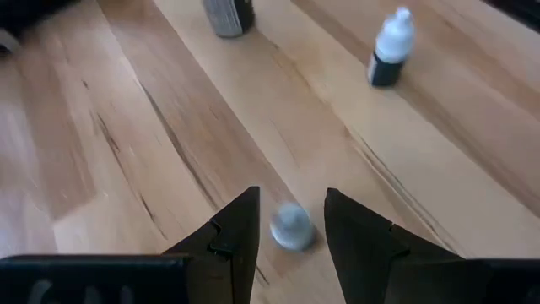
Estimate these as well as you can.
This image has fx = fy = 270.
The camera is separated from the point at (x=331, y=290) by 13.1 centimeters.
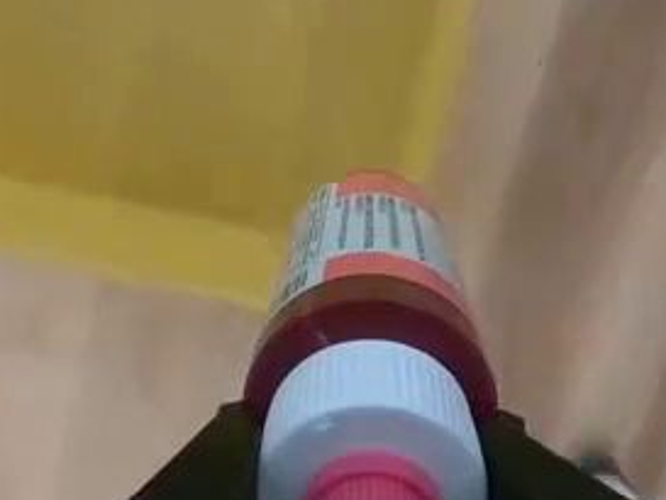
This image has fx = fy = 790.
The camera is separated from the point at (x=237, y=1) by 27.9 centimeters.
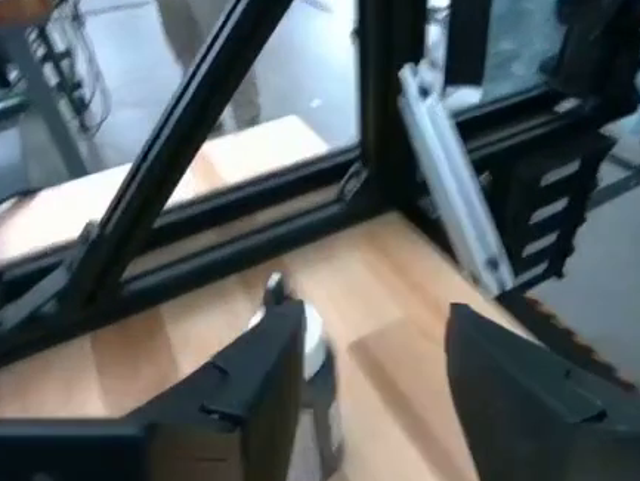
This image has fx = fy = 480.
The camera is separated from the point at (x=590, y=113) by 42.8 centimeters.
